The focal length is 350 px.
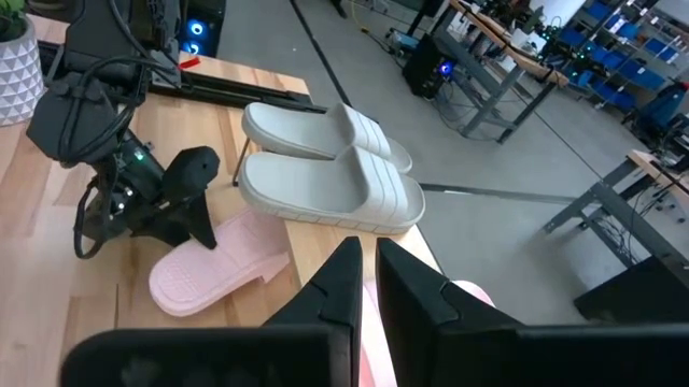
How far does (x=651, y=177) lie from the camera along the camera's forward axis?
2.372 metres

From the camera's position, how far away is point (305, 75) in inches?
115.02

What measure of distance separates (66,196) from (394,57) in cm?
415.7

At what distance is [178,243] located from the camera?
445 millimetres

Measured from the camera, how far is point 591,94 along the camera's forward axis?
5456mm

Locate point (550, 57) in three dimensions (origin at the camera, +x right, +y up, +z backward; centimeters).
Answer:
(190.5, 122.4, -318.6)

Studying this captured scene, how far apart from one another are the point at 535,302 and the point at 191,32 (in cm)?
254.8

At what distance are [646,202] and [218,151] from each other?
3.092 m

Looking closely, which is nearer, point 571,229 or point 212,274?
point 212,274

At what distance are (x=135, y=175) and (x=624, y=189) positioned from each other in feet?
10.560

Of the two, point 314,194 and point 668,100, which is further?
point 668,100

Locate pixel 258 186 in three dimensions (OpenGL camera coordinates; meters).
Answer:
(-0.089, 0.005, -0.374)

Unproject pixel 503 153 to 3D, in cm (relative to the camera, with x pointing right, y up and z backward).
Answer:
(162.1, 38.1, -353.1)

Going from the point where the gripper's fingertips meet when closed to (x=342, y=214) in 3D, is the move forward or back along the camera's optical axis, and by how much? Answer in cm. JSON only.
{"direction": "forward", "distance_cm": 29.8}

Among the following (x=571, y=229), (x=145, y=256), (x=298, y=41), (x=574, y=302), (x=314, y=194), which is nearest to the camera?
(x=314, y=194)

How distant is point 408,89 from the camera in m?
3.663

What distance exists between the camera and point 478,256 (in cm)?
223.6

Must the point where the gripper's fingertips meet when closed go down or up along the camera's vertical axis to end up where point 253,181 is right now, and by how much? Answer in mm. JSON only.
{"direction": "up", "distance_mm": 29}

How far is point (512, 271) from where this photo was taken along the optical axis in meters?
2.284

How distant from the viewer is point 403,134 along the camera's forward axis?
2.927 m

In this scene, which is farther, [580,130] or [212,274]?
[580,130]

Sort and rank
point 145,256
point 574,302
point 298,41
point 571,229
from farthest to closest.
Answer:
point 298,41 → point 571,229 → point 574,302 → point 145,256

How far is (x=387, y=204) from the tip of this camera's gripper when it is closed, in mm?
308

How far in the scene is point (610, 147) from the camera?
490.2 centimetres

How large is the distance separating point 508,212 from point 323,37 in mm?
2516

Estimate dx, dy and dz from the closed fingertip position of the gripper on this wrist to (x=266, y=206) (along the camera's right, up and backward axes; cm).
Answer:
(-9.2, 0.1, -26.6)

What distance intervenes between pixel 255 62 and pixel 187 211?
258.7 centimetres
